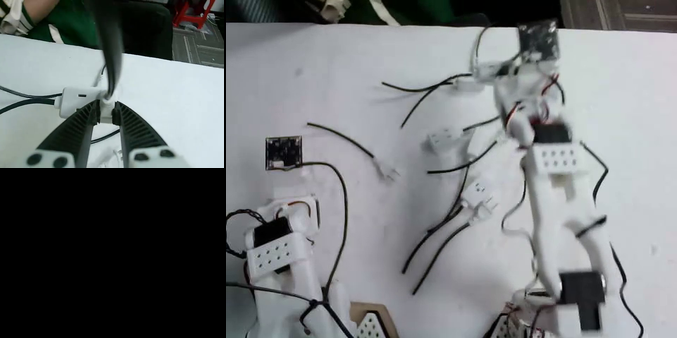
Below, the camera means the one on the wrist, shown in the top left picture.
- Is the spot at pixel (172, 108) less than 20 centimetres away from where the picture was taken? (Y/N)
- N
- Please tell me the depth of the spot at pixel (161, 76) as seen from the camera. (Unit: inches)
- approx. 14.1 inches
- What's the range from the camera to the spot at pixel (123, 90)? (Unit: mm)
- approx. 326 millimetres
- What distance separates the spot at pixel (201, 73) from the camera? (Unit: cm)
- approx. 37.5 centimetres
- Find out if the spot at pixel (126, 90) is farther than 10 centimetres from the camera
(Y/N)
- Y
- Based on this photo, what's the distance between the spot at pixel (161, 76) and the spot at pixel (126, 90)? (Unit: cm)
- approx. 9.3 centimetres
